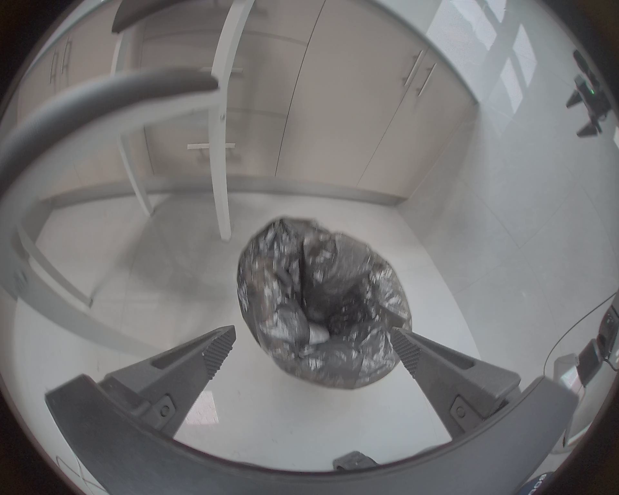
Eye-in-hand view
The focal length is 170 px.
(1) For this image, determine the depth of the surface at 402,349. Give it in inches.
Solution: Relative to the camera, the surface at 402,349 sits at a depth of 3.1 in.
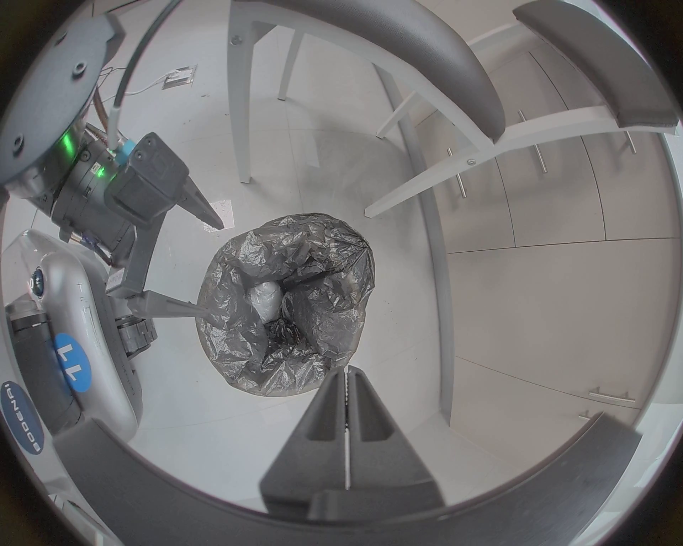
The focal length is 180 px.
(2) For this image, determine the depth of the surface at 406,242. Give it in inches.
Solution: Relative to the camera, the surface at 406,242 sits at a depth of 24.8 in.
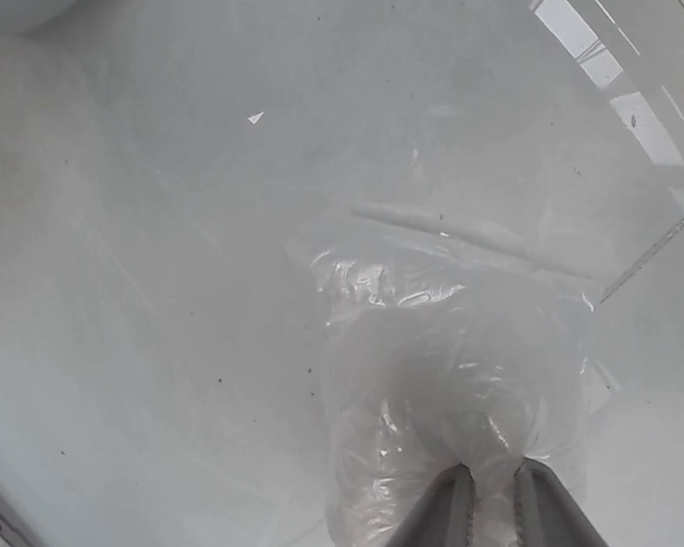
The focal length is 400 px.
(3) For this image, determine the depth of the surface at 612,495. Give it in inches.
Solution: Relative to the camera, the surface at 612,495 sits at a depth of 6.3 in.
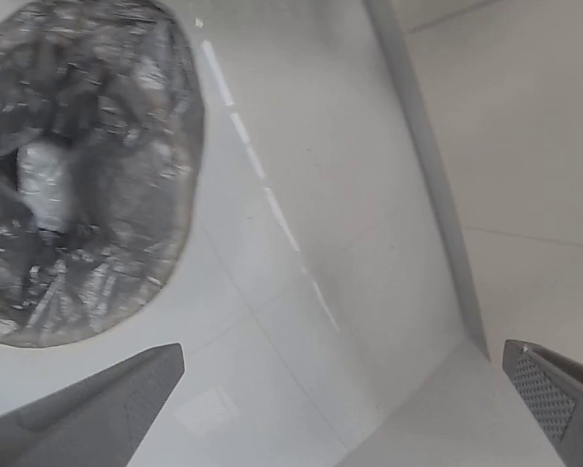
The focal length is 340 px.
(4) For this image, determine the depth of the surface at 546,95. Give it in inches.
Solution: Relative to the camera, the surface at 546,95 sits at a depth of 12.9 in.
